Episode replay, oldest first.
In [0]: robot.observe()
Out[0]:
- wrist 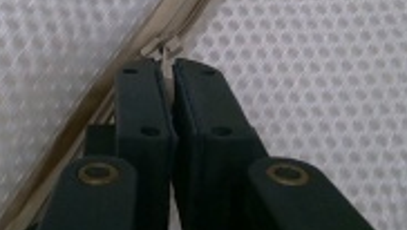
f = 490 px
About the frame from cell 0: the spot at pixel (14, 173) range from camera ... 10.4 cm
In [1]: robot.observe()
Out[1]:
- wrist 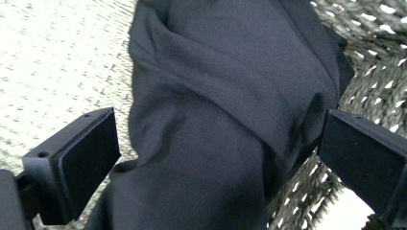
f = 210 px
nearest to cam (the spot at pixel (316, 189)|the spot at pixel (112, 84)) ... The spot at pixel (316, 189)
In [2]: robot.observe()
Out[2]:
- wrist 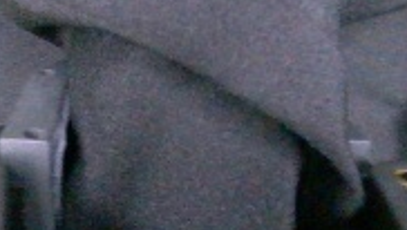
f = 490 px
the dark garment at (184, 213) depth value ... 7.9 cm
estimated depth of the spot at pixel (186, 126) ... 7.8 cm
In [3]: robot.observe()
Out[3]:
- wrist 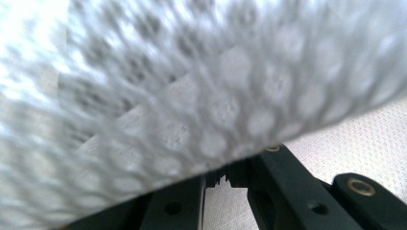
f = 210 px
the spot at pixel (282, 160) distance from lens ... 6.7 cm
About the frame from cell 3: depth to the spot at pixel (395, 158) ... 13.9 cm
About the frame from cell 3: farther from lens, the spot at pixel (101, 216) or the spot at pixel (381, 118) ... The spot at pixel (381, 118)
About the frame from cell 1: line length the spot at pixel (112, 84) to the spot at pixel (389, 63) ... 21.7 cm
